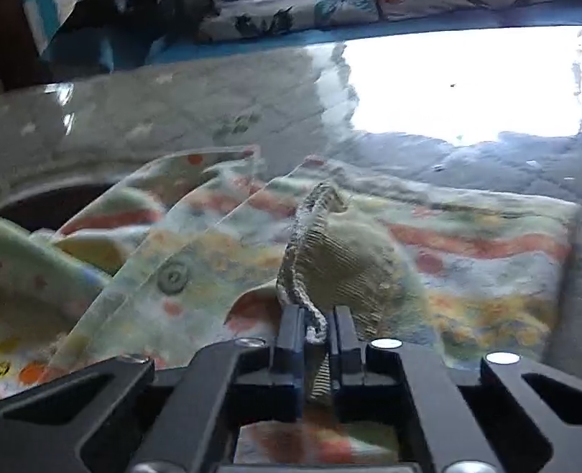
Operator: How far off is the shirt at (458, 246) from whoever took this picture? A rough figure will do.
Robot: approximately 24 cm
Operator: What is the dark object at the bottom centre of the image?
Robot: It is the black, two-fingered gripper of the device that carries the camera.
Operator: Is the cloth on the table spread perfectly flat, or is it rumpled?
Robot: The cloth is rumpled, with part of it bunched up near the gripper.
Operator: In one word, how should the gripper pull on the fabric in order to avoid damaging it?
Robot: Gently
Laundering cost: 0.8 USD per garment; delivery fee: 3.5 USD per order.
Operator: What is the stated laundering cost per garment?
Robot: 0.8 USD per garment
